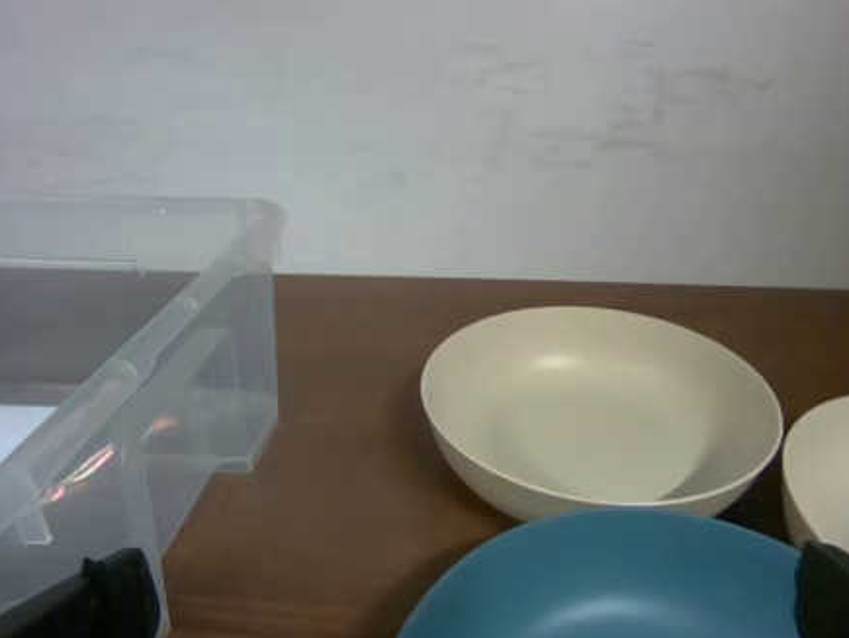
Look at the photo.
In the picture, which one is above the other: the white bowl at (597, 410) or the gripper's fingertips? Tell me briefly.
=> In the picture, the white bowl at (597, 410) is above the gripper's fingertips.
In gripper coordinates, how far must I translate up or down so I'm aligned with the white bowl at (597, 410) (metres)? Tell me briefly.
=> It's 0.140 m down.
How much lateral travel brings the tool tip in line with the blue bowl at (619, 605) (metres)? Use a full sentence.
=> Measured sideways from the fingers, the position of the blue bowl at (619, 605) is 0.069 m to the right.
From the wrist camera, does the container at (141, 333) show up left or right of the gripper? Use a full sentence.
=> For alignment with the container at (141, 333), the direction of travel is left.
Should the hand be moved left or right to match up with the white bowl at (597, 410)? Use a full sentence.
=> Measured against the claw, the white bowl at (597, 410) lies right.
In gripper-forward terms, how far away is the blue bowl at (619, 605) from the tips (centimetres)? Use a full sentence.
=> The gripper's remaining advance to be level with the blue bowl at (619, 605) is 13.4 cm.
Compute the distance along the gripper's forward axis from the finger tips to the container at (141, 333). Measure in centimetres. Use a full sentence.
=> Looking down the gripper's axis, the fingertips are behind the container at (141, 333) by 15.2 cm.
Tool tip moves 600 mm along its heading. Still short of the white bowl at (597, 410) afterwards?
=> No.
